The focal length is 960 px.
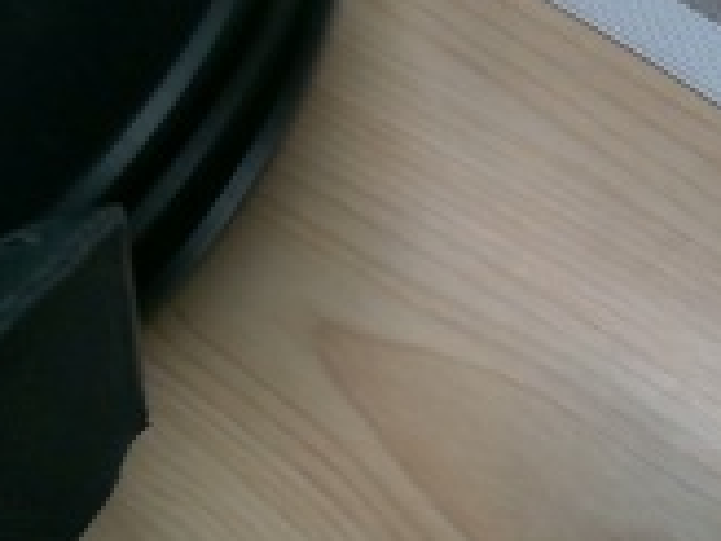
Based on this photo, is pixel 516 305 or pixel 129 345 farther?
pixel 516 305

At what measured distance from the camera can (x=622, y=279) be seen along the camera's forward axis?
0.501 feet

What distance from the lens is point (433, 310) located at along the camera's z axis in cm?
15.8

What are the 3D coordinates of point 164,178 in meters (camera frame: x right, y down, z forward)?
(-0.027, -0.013, 0.140)

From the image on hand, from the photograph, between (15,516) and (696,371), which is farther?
(696,371)

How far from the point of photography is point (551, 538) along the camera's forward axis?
0.457 feet

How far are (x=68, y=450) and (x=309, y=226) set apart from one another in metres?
0.092

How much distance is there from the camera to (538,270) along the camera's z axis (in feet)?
0.513

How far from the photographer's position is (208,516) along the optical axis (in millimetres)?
152

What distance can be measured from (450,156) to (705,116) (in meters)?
0.046

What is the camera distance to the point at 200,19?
0.146 m

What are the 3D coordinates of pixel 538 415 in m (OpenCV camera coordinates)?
(0.028, 0.022, 0.147)

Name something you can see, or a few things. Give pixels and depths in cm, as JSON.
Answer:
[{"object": "wooden tabletop", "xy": [529, 393], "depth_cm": 14.9}]

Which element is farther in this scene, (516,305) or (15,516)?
(516,305)

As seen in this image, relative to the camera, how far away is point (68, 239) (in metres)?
0.085

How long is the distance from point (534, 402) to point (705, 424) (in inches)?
1.02

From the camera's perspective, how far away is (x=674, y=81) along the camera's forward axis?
0.165 m

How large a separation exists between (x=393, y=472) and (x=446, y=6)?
8.9cm
